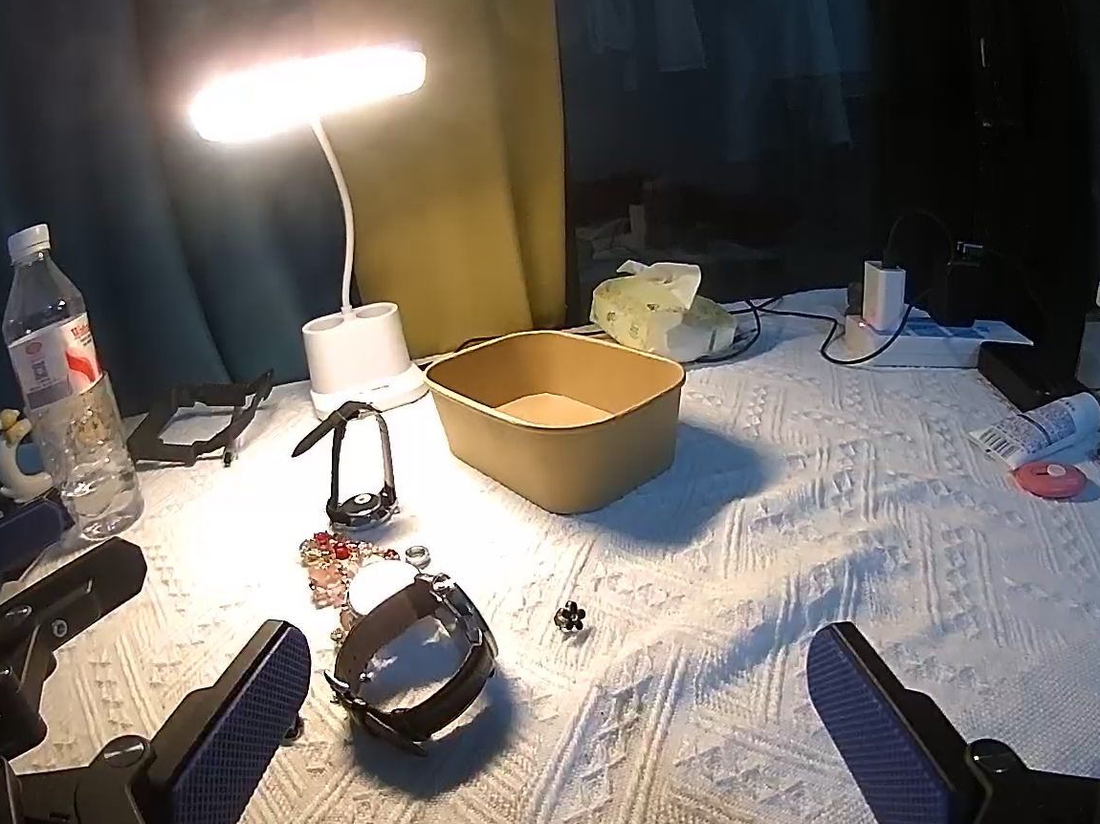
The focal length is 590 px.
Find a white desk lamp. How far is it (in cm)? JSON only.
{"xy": [359, 356], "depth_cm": 49.6}
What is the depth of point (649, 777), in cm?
17.7
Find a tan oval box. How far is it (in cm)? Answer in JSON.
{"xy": [523, 434], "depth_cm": 30.2}
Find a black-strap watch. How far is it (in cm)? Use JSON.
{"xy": [438, 597], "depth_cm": 22.8}
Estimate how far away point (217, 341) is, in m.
0.536
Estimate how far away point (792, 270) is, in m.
0.675
